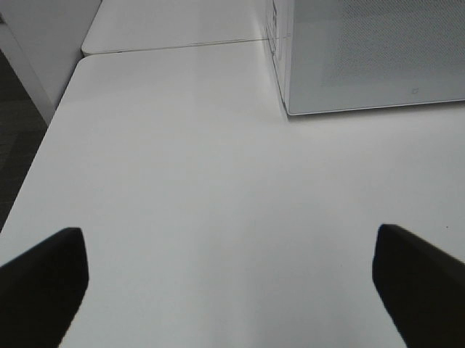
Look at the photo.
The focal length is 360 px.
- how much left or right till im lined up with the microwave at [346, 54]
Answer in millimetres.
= right 148
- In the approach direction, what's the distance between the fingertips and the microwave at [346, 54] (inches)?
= 14.2
